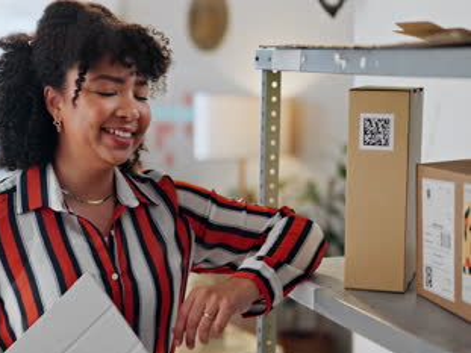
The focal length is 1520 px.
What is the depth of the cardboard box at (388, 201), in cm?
192.2
